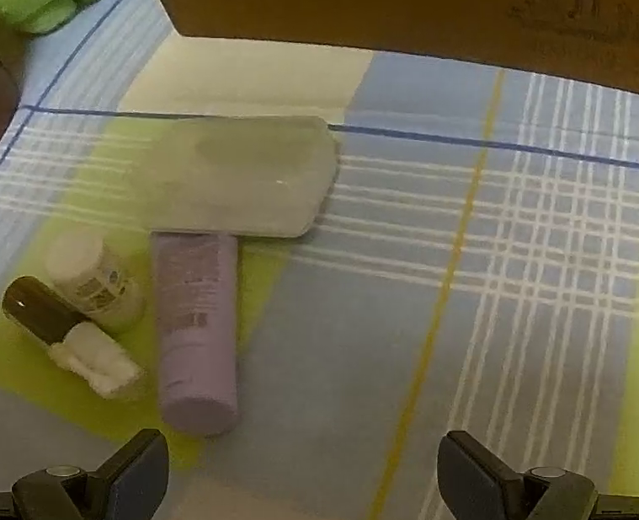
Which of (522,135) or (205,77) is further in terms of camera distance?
(205,77)

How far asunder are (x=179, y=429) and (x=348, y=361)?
6.8 centimetres

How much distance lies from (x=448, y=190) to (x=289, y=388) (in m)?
0.108

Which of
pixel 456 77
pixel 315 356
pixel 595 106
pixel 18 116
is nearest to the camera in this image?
pixel 315 356

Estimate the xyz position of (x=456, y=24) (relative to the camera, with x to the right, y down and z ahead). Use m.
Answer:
(0.067, -0.115, 0.286)

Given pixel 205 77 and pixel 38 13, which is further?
pixel 38 13

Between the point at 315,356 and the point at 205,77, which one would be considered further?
the point at 205,77

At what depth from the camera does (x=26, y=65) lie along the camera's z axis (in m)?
0.418

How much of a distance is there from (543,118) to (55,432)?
0.260m

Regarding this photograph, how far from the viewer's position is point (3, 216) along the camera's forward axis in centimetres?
33.5

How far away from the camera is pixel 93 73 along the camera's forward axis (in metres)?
0.387

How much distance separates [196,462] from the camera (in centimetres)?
22.6

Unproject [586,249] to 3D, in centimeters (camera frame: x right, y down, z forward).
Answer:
(10.6, -0.5, 23.5)

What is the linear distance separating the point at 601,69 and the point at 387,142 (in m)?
0.110

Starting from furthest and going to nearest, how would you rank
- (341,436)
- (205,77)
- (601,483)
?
(205,77) → (341,436) → (601,483)

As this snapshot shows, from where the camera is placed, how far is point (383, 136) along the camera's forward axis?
0.293 metres

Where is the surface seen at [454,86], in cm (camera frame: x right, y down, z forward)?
(6.7, -8.6, 29.9)

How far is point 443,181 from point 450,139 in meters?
0.025

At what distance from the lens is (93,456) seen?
0.236m

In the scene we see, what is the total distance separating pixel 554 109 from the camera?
277 millimetres

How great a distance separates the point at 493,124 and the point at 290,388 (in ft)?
0.499

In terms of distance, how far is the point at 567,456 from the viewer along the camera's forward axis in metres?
0.194

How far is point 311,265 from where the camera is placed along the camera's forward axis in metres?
0.264
